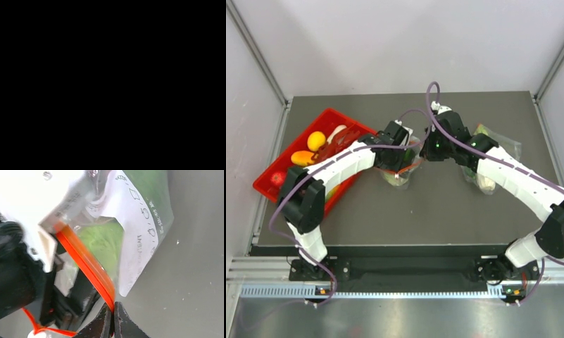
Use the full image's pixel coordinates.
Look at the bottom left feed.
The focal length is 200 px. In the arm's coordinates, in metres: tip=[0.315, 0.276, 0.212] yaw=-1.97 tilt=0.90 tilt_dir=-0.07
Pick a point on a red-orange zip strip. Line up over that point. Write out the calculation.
Red-orange zip strip: pixel (85, 263)
Where the gripper would land: (159, 286)
Gap right in the image: about -0.009 m
Gap up in the image: about 0.030 m
Image right, in the arm's axes = (cos(yaw), sin(yaw)) = (cos(-1.97), sin(-1.97)) = (-0.389, -0.921)
Image up, in the arm's axes = (-sin(yaw), cos(yaw)) = (0.921, -0.389)
Move = gap right * image right + gap up * image up = -0.009 * (-0.389, -0.921) + 0.030 * (0.921, -0.389) = (0.031, -0.003) m
Target = tip + move = (0.315, 0.276) + (0.031, -0.003) = (0.346, 0.273) m
Distance to move = sqrt(0.031^2 + (-0.003)^2) = 0.031 m
Already lined up (within 0.02 m)? 0.031 >= 0.02, so no
